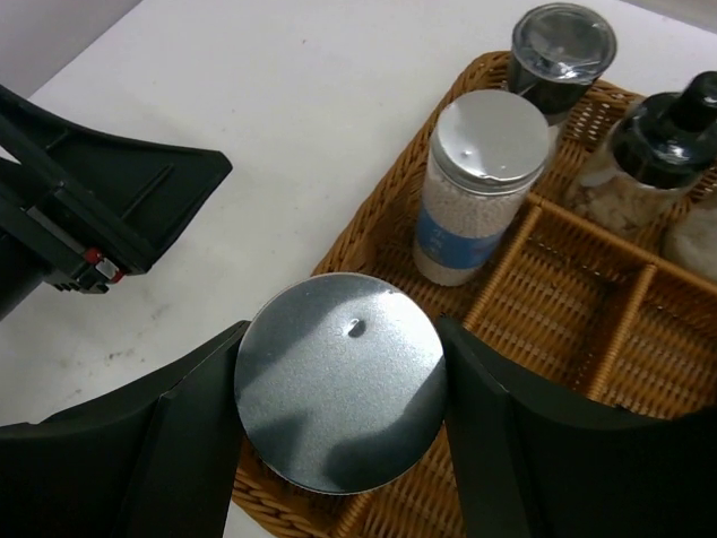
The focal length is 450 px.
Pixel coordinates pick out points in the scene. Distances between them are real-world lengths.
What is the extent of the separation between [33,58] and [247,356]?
0.574 meters

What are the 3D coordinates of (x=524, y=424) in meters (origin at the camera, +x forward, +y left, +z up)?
(0.070, -0.026, -0.025)

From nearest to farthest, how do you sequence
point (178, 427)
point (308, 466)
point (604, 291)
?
point (178, 427) → point (308, 466) → point (604, 291)

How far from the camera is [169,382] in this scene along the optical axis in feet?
0.300

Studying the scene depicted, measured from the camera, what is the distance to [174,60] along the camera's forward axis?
47.3 centimetres

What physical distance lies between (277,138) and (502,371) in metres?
0.377

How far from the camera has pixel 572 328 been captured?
33.2 cm

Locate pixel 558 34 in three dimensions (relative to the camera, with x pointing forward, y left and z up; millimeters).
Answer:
(269, -122, 144)

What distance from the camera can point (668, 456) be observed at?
0.137 ft

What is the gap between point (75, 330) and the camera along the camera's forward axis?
36.0 cm

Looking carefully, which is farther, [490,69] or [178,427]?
[490,69]

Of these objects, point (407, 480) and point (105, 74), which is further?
point (105, 74)

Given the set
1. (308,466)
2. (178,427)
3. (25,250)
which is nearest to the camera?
(178,427)

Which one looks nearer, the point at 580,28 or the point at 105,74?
the point at 580,28

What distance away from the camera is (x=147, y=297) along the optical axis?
368 mm

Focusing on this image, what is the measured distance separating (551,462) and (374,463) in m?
0.056

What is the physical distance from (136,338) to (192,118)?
223 mm

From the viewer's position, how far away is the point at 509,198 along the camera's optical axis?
0.760 feet

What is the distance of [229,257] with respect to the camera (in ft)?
1.243

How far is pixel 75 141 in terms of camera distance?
0.640 ft

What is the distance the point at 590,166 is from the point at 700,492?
1.076ft

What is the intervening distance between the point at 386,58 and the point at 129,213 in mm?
345

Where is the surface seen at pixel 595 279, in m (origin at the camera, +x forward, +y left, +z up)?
(0.341, -0.184, -0.008)
